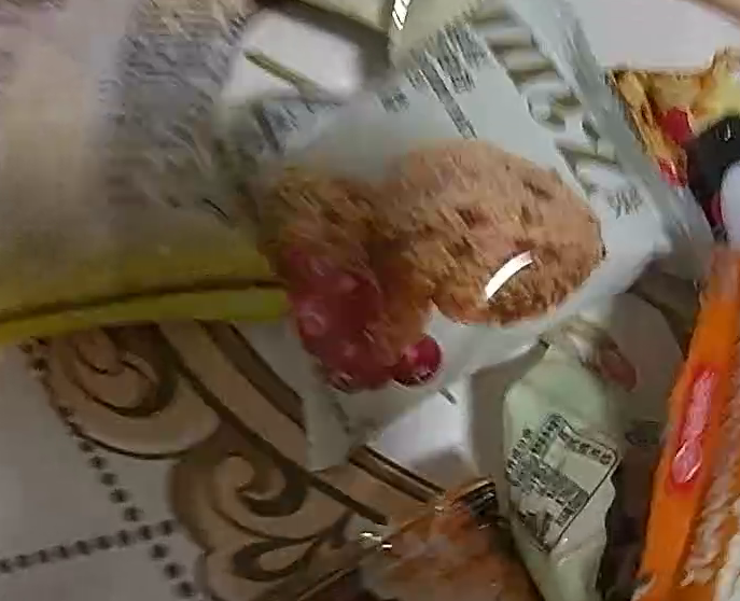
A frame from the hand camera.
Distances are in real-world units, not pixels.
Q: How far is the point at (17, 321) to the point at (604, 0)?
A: Approx. 15.1 cm
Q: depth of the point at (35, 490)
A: Approx. 11.5 cm
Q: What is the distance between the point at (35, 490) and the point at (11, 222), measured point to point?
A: Approx. 5.6 cm
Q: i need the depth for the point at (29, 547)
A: Approx. 11.1 cm
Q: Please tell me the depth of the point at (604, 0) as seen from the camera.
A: Approx. 14.4 cm
